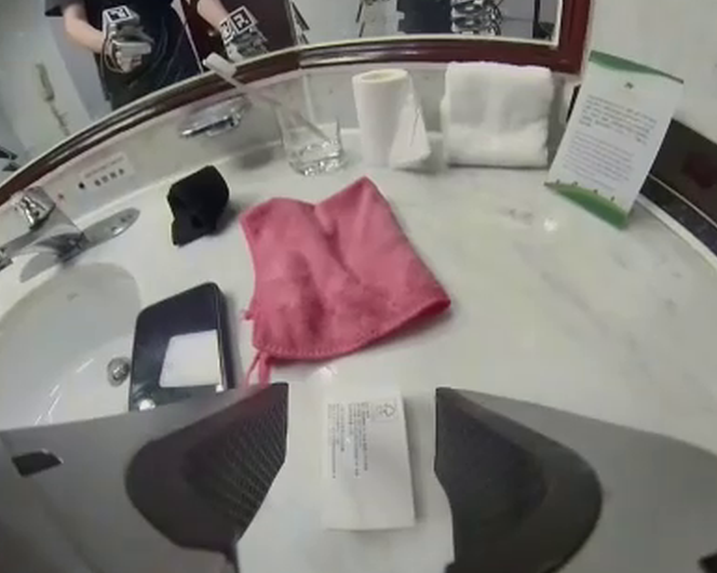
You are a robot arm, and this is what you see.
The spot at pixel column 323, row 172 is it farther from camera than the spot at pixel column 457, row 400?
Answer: yes
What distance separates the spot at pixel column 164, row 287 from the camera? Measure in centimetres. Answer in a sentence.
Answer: The depth of the spot at pixel column 164, row 287 is 24.9 centimeters.
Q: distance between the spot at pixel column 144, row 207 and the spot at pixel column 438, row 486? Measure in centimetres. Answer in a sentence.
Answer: A straight line from the spot at pixel column 144, row 207 to the spot at pixel column 438, row 486 would be 48.7 centimeters long.
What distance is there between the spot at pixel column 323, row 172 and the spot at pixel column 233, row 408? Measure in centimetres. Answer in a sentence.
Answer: A string stretched from the spot at pixel column 323, row 172 to the spot at pixel column 233, row 408 would measure 30.9 centimeters.
